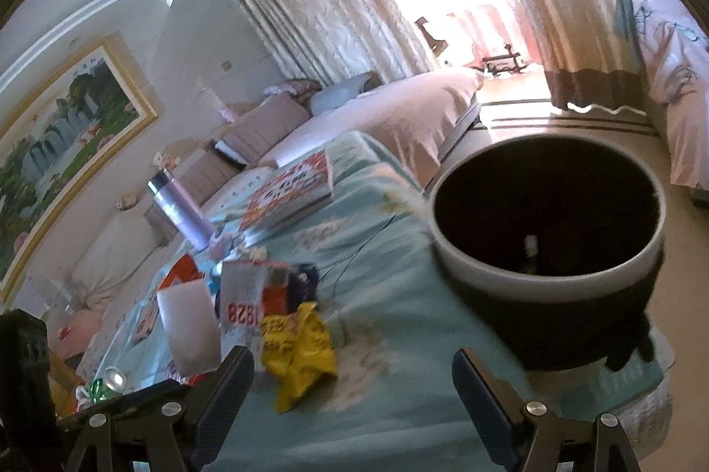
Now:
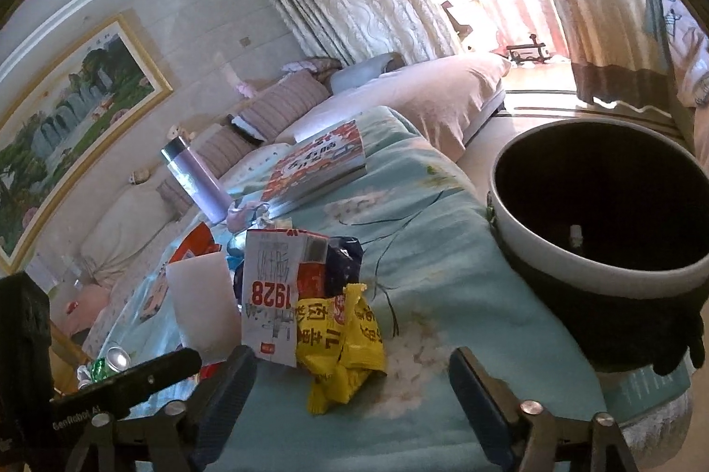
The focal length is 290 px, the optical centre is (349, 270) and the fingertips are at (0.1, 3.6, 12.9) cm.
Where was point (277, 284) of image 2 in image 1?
[248, 305]
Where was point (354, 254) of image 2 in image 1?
[310, 278]
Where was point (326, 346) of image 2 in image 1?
[283, 354]
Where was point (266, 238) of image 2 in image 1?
[237, 268]
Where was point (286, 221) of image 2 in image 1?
[260, 249]
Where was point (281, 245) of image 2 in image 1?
[249, 273]
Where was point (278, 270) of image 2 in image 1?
[247, 294]
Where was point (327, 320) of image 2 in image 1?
[284, 333]
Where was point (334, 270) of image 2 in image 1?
[294, 292]
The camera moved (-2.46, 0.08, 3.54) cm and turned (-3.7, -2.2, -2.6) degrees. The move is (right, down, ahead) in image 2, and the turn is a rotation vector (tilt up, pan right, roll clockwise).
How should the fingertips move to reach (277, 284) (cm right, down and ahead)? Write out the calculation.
In image 1: (248, 305)
Lens distortion: too large to triangulate
Depth by eye ≈ 17.6 cm
Right of the camera = (x - centre x) × depth / focal length = (277 - 349) × 17.6 / 290 = -4.4 cm
Down from the camera = (y - centre y) × depth / focal length = (284 - 270) × 17.6 / 290 = 0.8 cm
Offset = (right, down, depth) - fingertips = (-4.4, 0.8, 17.6) - (0.1, 3.6, 12.9) = (-4.5, -2.8, 4.7) cm
Would closing now pinch that exact spot? no
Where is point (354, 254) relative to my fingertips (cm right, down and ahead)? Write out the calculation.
In image 1: (310, 278)
Lens distortion: small
With the camera's turn undone = (310, 278) rotated by (3.7, 2.2, 2.6) degrees = (321, 258)
Shift in x = 321 - 354 = -33 px
Pixels from centre = 321 - 349 = -28 px
Depth = (focal length × move right - pixels from centre × move ahead) / shift = (290 × (-2.46) - (-28) × 3.54) / (-33) = (-713.4 - (-99.12)) / (-33) = -614.28 / (-33) = 18.6 cm
Right of the camera = (x - centre x) × depth / focal length = (354 - 349) × 18.6 / 290 = 0.3 cm
Down from the camera = (y - centre y) × depth / focal length = (254 - 270) × 18.6 / 290 = -1.0 cm
Offset = (right, down, depth) - fingertips = (0.3, -1.0, 18.6) - (0.1, 3.6, 12.9) = (0.2, -4.6, 5.7) cm
Would closing now pinch that exact spot? no
